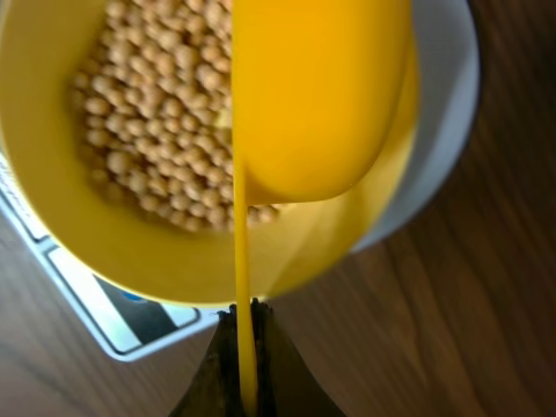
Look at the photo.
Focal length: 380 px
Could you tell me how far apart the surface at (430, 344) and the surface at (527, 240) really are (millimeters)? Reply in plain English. About 74 millimetres.
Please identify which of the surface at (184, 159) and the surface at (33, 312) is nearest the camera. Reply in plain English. Going with the surface at (184, 159).
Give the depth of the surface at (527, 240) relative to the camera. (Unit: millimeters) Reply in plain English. Depth: 205 millimetres.
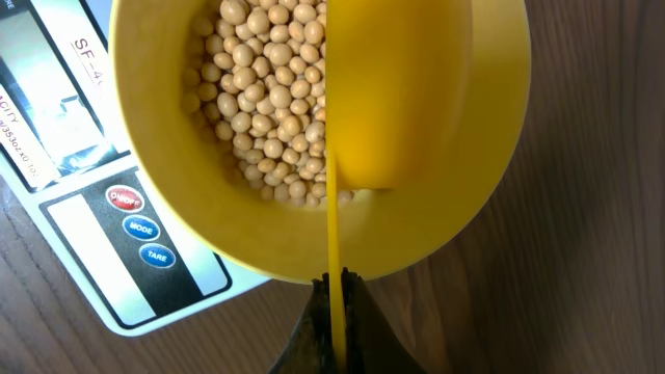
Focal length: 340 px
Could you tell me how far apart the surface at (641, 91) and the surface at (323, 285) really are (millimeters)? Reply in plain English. About 284 millimetres.
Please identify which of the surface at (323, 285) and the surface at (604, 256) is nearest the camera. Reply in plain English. Going with the surface at (323, 285).
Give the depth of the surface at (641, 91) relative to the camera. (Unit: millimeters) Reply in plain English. Depth: 237 millimetres.
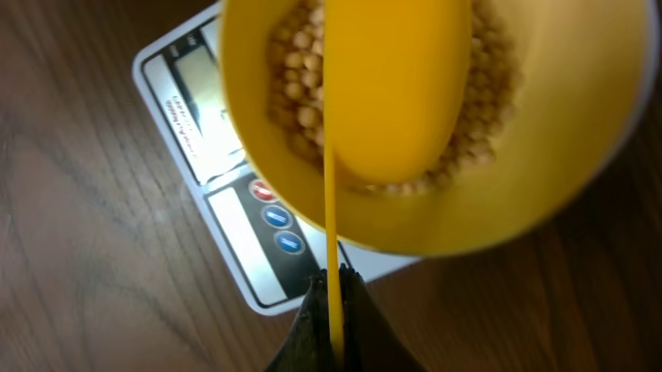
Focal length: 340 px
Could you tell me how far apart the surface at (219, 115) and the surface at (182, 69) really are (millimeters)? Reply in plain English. About 29 millimetres.
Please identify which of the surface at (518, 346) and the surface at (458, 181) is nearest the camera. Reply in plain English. Going with the surface at (458, 181).
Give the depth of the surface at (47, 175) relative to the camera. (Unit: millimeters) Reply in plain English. Depth: 192 millimetres.
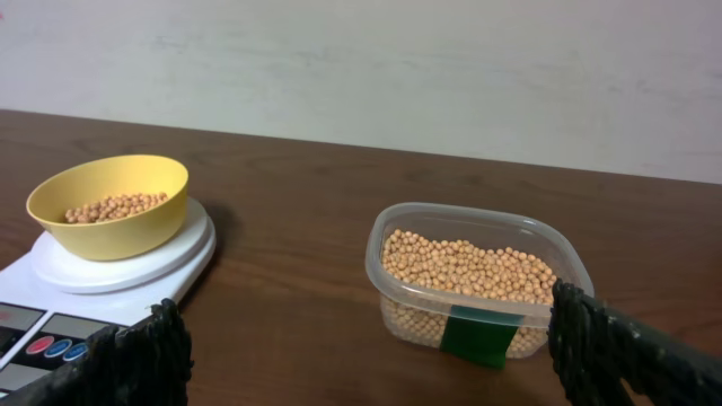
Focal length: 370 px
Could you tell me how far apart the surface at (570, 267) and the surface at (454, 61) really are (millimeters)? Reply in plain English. About 370 millimetres.
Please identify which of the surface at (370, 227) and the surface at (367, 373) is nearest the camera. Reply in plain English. Going with the surface at (367, 373).
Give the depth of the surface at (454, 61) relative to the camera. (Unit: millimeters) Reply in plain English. Depth: 539 millimetres.
